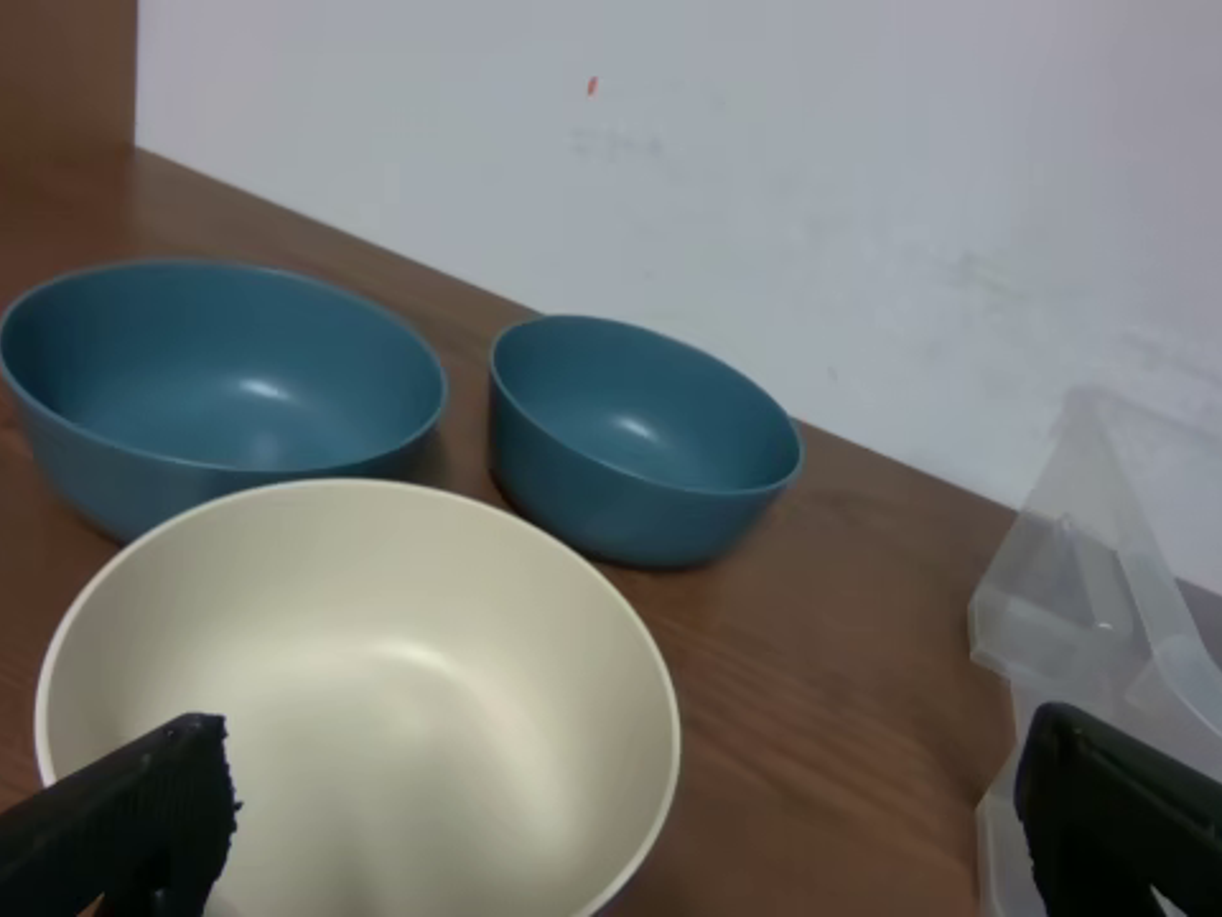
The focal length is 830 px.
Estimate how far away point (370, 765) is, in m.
0.270
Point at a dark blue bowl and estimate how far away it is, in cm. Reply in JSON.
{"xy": [215, 380], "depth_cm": 41.0}
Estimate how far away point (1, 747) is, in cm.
24.4
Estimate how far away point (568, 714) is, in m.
0.283
